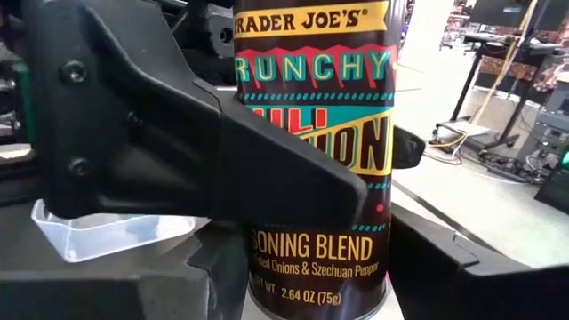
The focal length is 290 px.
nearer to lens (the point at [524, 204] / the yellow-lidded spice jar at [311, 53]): yellow-lidded spice jar at [311, 53]
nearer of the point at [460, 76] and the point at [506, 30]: point at [506, 30]
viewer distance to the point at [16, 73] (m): 0.076
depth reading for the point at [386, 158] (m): 0.079
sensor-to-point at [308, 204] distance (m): 0.076
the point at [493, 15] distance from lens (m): 2.606
